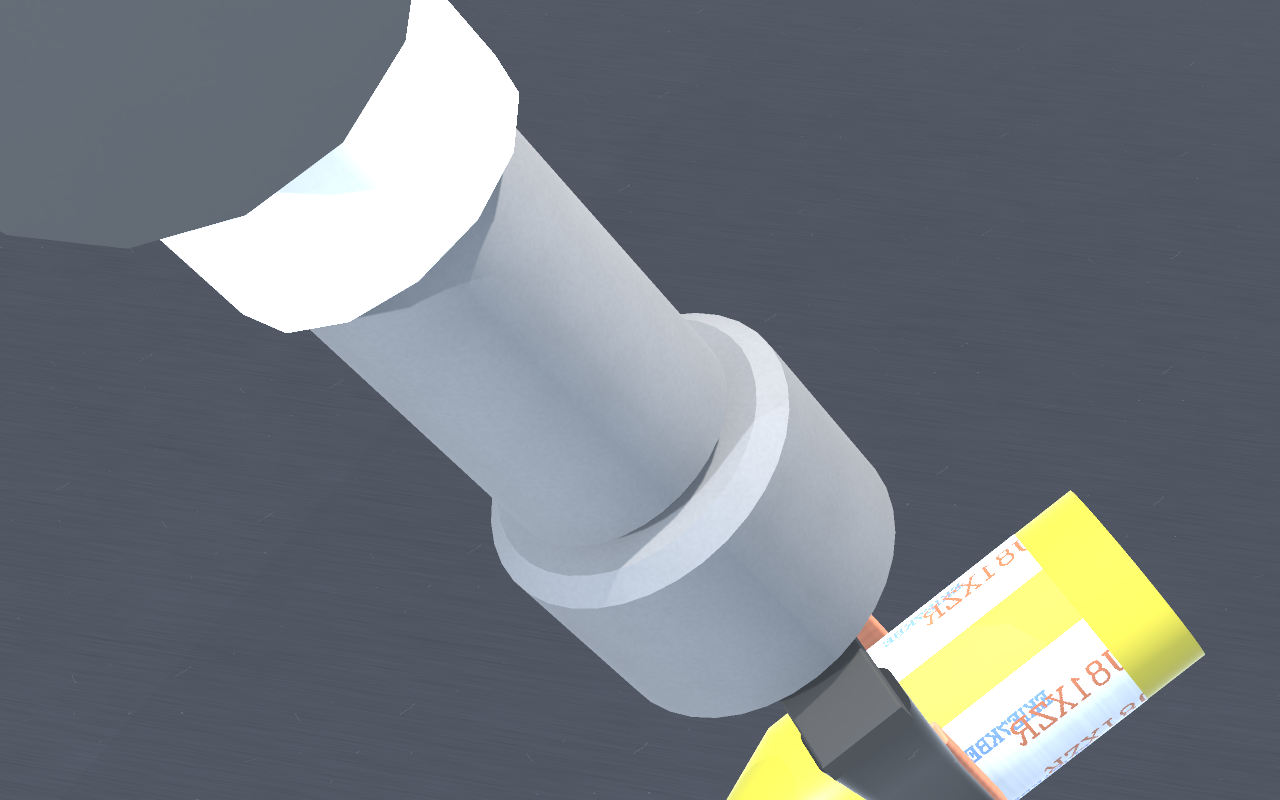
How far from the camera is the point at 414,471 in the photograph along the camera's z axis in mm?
1759

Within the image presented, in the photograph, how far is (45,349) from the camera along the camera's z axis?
6.176 feet

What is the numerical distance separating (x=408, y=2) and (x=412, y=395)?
8.0 cm

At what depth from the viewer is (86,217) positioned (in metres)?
0.285

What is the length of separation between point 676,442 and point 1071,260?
165.3 centimetres

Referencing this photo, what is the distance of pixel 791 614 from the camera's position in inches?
15.37

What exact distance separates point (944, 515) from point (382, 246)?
142.8cm

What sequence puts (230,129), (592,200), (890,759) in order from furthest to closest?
(592,200)
(890,759)
(230,129)

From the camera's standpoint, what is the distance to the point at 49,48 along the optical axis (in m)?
0.269

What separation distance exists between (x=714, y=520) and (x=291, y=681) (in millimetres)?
1249

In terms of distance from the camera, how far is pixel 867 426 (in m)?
1.799

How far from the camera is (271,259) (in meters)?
0.318

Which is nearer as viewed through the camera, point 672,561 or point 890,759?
point 672,561

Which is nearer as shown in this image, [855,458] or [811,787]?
[855,458]

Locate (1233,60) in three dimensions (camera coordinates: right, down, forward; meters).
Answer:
(0.596, -0.341, 2.240)

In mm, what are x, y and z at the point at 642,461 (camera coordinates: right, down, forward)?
(0, 10, 368)

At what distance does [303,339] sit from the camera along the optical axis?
1892 mm

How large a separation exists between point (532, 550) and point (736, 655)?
0.132 feet

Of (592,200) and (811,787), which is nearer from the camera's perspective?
(811,787)

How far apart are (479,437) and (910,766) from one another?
0.365ft

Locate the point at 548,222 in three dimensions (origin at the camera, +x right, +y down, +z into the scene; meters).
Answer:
(-0.014, -0.027, 0.344)

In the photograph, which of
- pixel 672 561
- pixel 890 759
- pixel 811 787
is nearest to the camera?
pixel 672 561

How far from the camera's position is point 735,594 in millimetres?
382
